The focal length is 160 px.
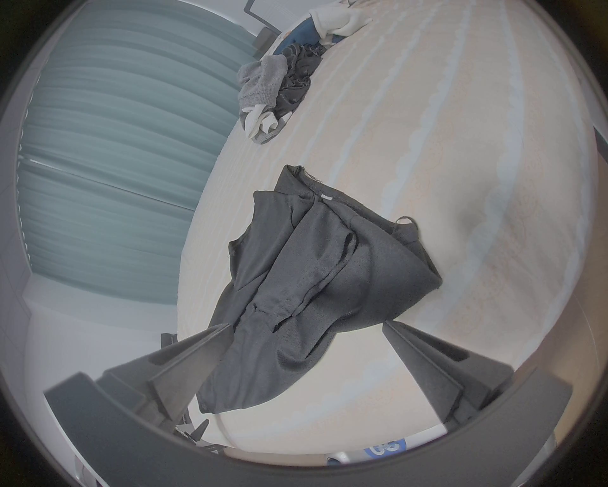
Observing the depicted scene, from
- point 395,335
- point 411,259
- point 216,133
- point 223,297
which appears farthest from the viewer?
point 216,133

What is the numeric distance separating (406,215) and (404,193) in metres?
0.019

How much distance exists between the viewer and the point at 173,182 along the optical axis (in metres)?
1.230

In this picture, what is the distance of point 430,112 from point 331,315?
0.203 metres

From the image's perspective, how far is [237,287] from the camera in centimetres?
26.8

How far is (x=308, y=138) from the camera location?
228 mm

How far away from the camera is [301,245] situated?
171 mm

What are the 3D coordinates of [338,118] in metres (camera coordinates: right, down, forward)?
(0.048, -0.171, 0.188)

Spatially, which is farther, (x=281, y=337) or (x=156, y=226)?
(x=156, y=226)

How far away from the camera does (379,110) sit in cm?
14.3

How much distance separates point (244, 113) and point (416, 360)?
54.4 cm

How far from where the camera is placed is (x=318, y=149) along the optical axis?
20.5 centimetres

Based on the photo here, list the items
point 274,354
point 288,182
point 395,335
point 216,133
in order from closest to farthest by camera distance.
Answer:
point 395,335 < point 274,354 < point 288,182 < point 216,133

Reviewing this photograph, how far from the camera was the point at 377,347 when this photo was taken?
10.3cm

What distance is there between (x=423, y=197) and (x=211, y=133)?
5.542 ft

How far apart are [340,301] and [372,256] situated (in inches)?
1.67

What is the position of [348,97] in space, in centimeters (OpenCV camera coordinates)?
(6.4, -21.1, 18.3)

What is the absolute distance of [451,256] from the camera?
0.277ft

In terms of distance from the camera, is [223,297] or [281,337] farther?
[223,297]

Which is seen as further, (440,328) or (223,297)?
(223,297)

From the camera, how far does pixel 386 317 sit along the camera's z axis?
10.0cm

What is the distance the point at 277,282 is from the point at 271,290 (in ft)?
0.049

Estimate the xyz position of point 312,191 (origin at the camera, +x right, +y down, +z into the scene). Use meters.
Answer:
(0.010, -0.061, 0.188)
